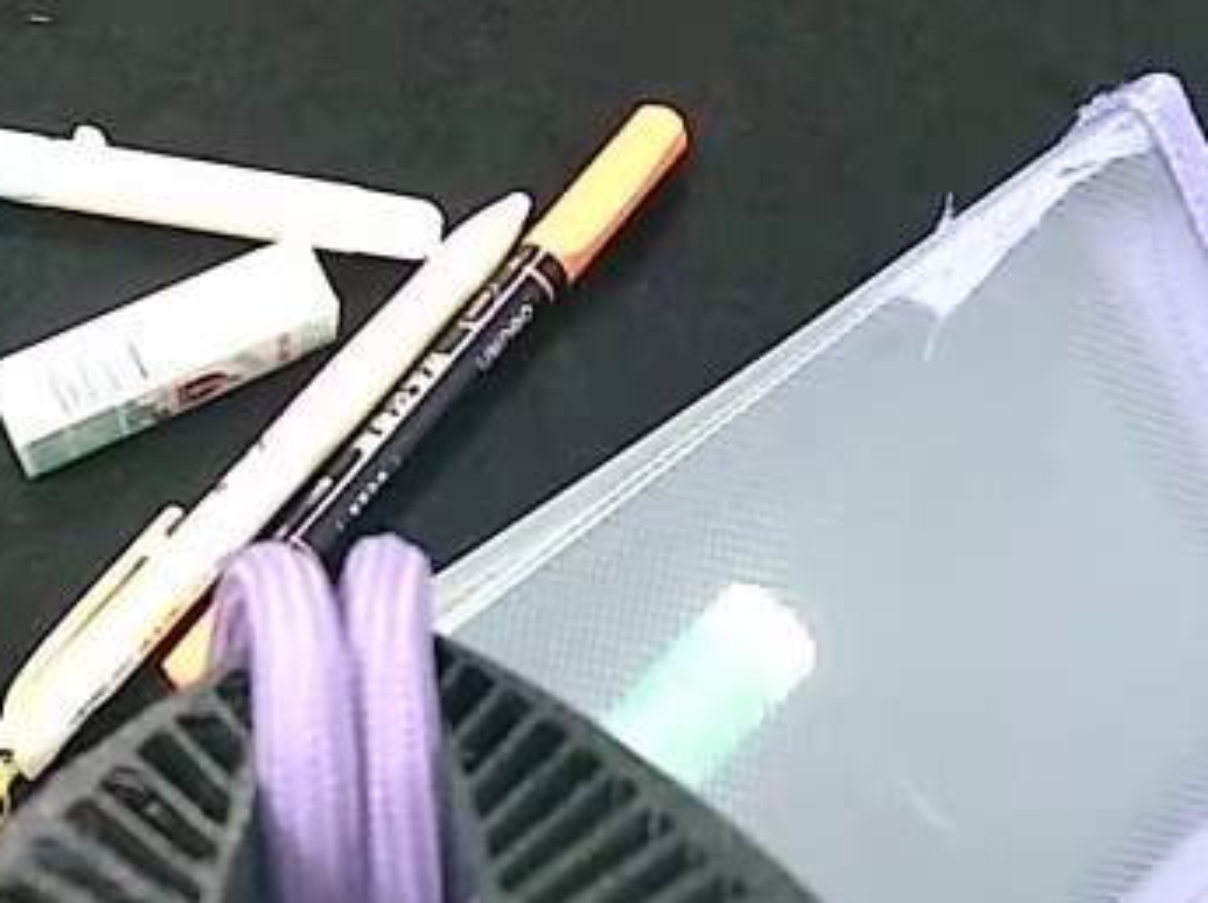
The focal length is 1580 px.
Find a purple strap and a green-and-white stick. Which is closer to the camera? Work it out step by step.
Purple strap: pixel (334, 827), depth ~ 11.9 cm
Green-and-white stick: pixel (702, 684), depth ~ 27.2 cm
Depths: 11.9 < 27.2
Closer to the camera: purple strap
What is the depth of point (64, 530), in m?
0.27
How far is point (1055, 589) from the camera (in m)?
0.28
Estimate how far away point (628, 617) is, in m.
0.28
